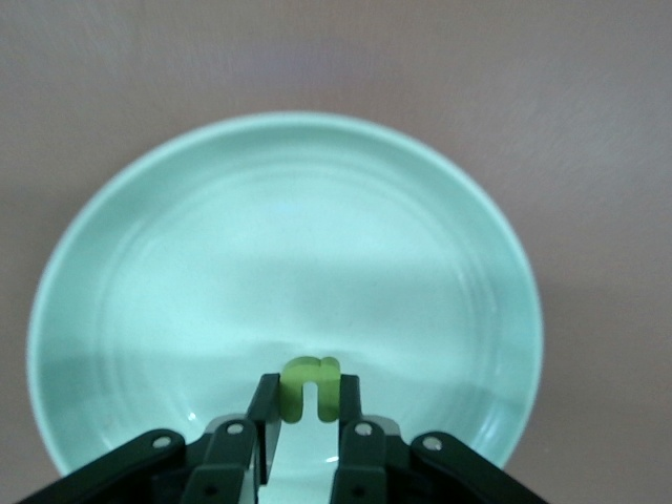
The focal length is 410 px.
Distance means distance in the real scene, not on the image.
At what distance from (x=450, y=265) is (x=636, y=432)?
0.147m

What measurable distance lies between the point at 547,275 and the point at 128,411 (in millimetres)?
197

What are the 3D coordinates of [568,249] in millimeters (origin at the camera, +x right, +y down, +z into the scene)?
(107, -2, 189)

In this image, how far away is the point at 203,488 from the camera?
0.290ft

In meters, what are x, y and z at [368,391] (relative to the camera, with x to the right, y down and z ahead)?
(0.014, 0.063, 0.186)

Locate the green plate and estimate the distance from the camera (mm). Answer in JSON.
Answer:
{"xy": [282, 242], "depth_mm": 168}

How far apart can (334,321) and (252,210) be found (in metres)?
0.059

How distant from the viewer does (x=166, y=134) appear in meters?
0.159

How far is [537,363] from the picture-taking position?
0.555ft

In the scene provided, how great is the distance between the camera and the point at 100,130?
0.156 metres

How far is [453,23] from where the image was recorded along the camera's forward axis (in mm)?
163

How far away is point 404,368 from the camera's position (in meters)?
0.186

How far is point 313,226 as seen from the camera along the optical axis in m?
0.168

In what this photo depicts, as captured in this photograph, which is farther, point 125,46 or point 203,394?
point 203,394

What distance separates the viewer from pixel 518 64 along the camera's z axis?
0.169 meters

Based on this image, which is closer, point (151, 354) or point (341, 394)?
point (341, 394)

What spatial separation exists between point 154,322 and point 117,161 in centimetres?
6.7
